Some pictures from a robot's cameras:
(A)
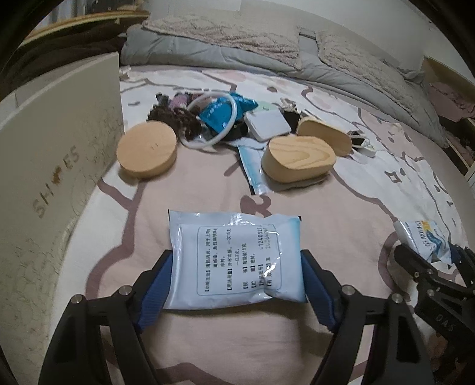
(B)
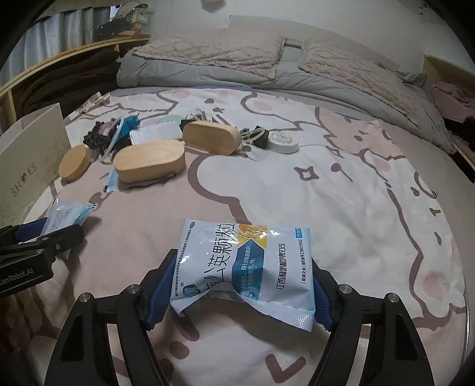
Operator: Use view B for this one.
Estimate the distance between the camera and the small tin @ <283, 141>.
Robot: 254 millimetres
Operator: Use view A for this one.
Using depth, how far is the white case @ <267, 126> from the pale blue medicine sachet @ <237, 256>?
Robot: 175 millimetres
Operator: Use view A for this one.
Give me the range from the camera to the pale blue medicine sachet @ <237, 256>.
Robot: 106 millimetres
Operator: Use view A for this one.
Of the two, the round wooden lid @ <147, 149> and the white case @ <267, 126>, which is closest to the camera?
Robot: the round wooden lid
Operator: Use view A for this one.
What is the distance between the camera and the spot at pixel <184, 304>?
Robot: 89 millimetres
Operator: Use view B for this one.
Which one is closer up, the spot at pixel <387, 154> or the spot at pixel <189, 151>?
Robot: the spot at pixel <189, 151>
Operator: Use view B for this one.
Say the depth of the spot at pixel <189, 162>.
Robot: 226 millimetres
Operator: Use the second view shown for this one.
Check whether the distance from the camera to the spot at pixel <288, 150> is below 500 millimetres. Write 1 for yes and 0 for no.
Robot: 1
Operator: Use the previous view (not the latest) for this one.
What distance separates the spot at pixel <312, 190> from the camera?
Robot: 185 millimetres
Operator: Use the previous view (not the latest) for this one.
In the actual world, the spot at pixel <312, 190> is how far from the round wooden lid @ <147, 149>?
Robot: 175 millimetres
